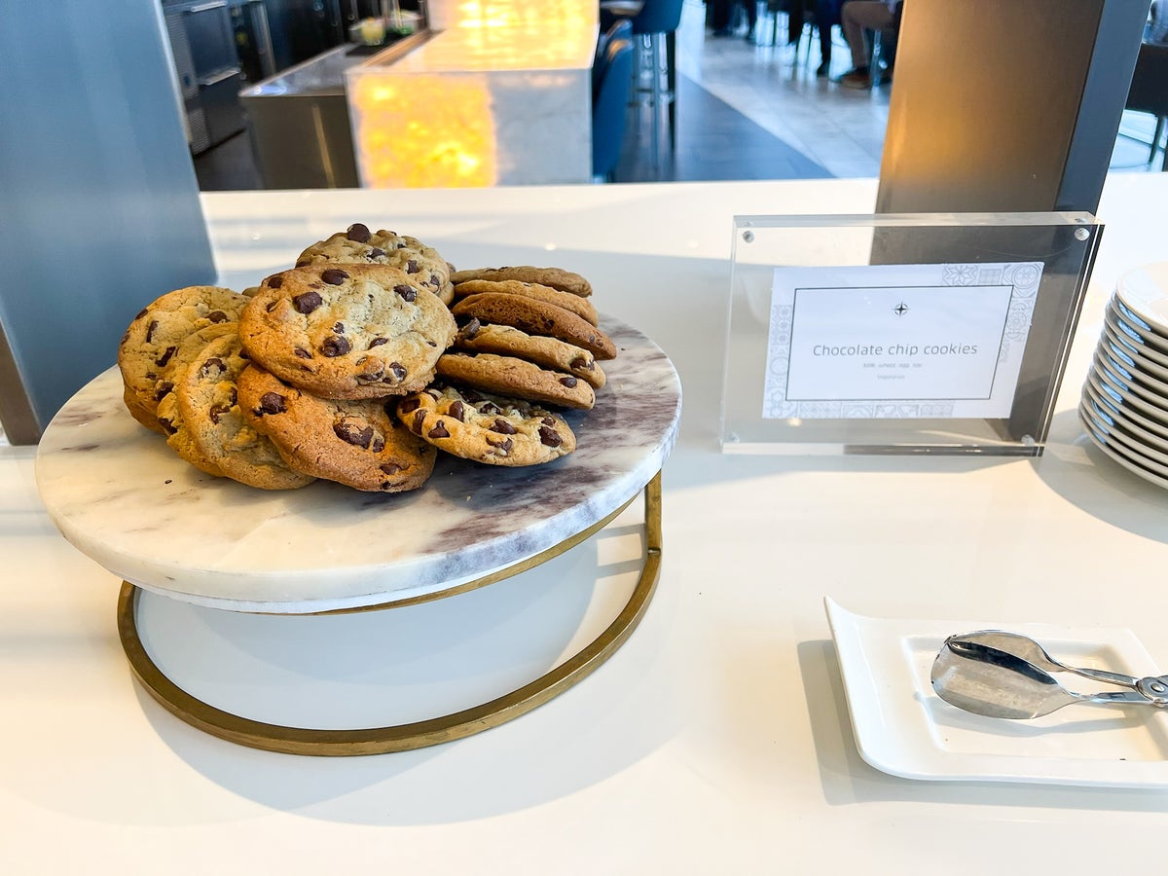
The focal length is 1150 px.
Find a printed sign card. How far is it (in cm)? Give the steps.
Location: (897, 339)
Edges: (766, 352), (1028, 327)
Size in pixels = √((1028 − 766)² + (352 − 327)²) = 263 px
Real size ≈ 14.4 cm
Distance = focal length × real size ÷ size in pixels = 1150 × 14.4 ÷ 263 = 63.0 cm
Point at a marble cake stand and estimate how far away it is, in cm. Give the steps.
Location: (354, 537)
Edges: (83, 551), (658, 514)
Size in pixels = √((658 − 83)² + (551 − 514)²) = 576 px
Real size ≈ 23.6 cm
Distance = focal length × real size ÷ size in pixels = 1150 × 23.6 ÷ 576 = 47.1 cm
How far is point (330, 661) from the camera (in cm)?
53.9
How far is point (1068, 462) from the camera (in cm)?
68.2
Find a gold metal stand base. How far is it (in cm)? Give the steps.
Location: (413, 729)
Edges: (183, 719), (641, 617)
Size in pixels = √((641 − 183)² + (719 − 617)²) = 469 px
Real size ≈ 20.5 cm
Distance = focal length × real size ÷ size in pixels = 1150 × 20.5 ÷ 469 = 50.3 cm
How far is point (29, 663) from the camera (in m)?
0.54
